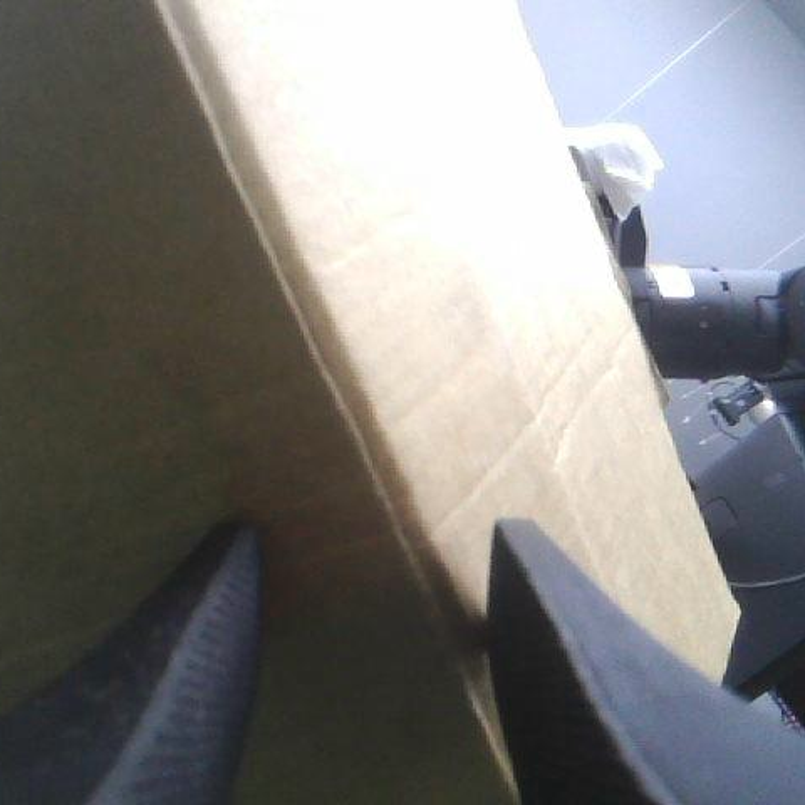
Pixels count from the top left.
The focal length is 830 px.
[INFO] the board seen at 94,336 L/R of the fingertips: left
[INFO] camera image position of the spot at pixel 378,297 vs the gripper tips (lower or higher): higher
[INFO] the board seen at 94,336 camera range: 0.114 m
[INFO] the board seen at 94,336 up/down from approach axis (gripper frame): up by 0.035 m
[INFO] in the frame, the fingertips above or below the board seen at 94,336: below
